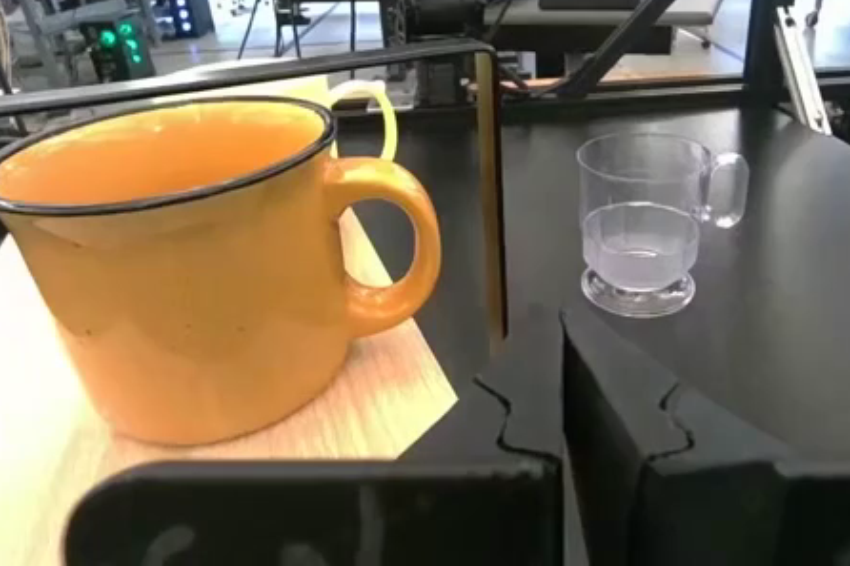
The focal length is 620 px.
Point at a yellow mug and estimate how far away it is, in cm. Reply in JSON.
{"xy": [168, 204], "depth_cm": 17.1}
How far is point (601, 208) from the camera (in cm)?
33.0
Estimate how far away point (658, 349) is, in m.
0.32
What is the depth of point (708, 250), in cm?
40.2
